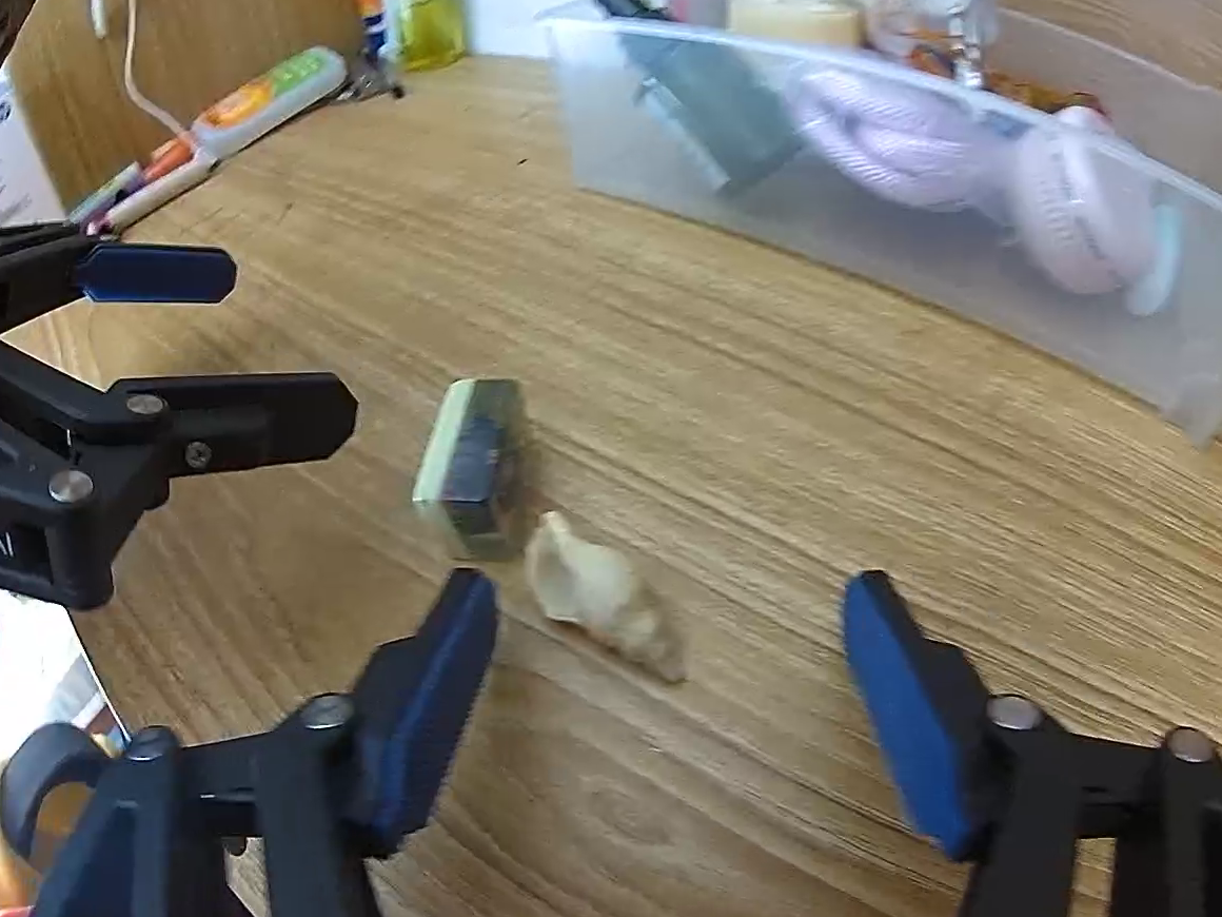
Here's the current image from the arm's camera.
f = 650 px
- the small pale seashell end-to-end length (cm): 3.9
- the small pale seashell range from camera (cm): 12.0
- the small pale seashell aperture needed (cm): 1.7
